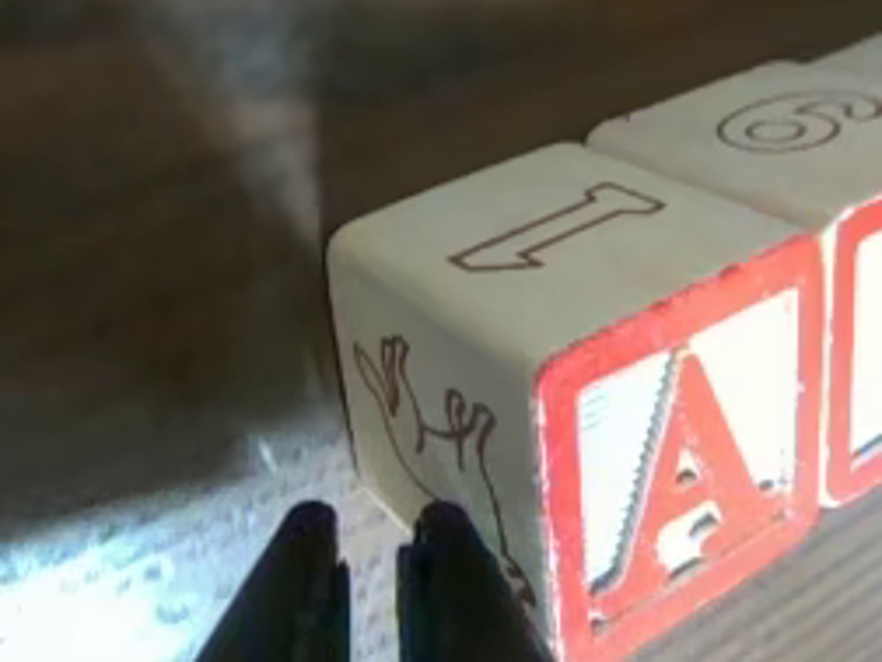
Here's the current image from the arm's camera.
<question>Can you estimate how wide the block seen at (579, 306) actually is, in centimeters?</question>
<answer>Best guess: 4.2 cm.</answer>
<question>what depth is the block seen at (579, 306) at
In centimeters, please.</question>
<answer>About 8.2 cm from the camera.</answer>
